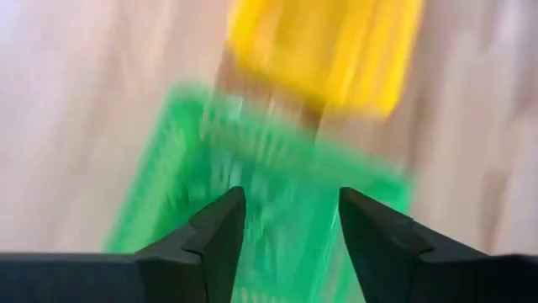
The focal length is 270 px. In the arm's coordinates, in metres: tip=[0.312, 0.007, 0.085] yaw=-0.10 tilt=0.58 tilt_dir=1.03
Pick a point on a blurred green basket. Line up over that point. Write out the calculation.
Blurred green basket: pixel (251, 168)
Going straight down, the gripper lands at: (250, 200)
Offset right in the image ≈ 0.001 m
Offset up in the image ≈ 0.023 m
Image right, in the arm's axes = (cos(yaw), sin(yaw)) = (cos(-0.10), sin(-0.10)) = (0.995, -0.100)
Image up, in the arm's axes = (-sin(yaw), cos(yaw)) = (0.100, 0.995)
Move = offset right × image right + offset up × image up = 0.001 × (0.995, -0.100) + 0.023 × (0.100, 0.995) = (0.003, 0.023) m
Target = tip + move = (0.312, 0.007) + (0.003, 0.023) = (0.315, 0.030) m
Distance to move = √(0.003² + 0.023²) = 0.023 m
Lined up before the move (within 0.02 m)? 0.023 ≥ 0.02, so no
